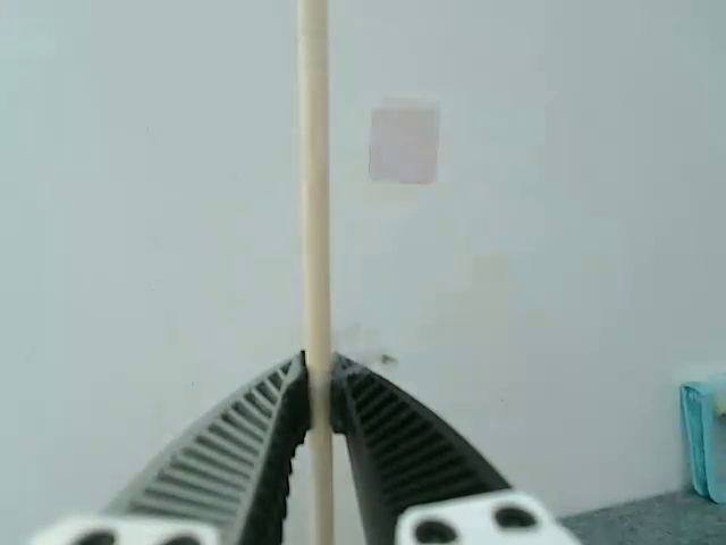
[request] Guess how far point (346, 282) is from the lens.
[reply] 0.417 m.
